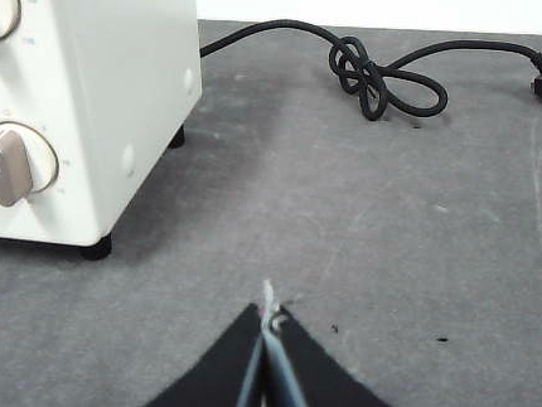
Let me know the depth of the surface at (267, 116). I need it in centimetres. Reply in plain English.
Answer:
It's about 50.3 centimeters away.
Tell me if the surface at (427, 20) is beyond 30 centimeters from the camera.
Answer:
Yes
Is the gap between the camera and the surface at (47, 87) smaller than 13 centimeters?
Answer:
No
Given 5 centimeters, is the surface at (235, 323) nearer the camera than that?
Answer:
No
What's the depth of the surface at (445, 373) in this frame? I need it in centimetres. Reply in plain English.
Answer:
26.9 centimeters or so.
